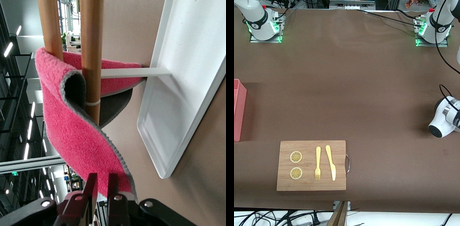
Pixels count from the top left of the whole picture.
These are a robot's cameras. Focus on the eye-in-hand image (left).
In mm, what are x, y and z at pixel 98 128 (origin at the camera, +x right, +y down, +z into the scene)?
(-11, 13, 145)

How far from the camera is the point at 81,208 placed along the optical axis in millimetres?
107

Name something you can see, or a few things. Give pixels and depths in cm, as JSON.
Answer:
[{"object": "cloth", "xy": [79, 136], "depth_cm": 16.1}]

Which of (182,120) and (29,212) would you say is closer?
(29,212)

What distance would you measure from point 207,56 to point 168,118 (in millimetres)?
89

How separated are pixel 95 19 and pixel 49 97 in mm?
84

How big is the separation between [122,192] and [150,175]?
0.159 metres

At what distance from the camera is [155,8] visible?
0.749 ft

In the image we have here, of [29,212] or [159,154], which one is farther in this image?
[159,154]

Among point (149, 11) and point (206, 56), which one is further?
point (149, 11)

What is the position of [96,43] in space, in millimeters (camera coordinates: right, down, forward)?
(-11, -47, 122)

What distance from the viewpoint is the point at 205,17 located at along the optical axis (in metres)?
0.147

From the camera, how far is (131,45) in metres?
0.322

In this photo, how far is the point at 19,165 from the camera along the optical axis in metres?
0.867

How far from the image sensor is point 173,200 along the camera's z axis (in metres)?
0.229

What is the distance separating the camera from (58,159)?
0.919 meters

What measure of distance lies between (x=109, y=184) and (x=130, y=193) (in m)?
0.023

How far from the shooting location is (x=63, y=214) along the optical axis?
9.5cm
